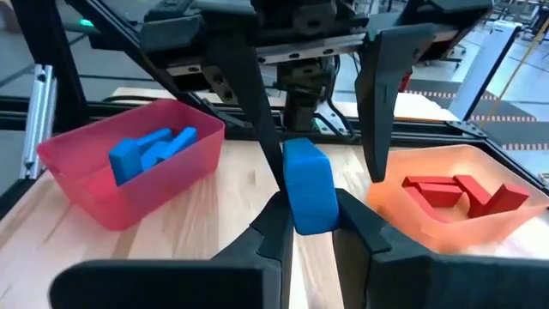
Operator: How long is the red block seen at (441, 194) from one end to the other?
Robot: 2.0 inches
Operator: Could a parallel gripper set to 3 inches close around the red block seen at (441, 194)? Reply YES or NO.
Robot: YES
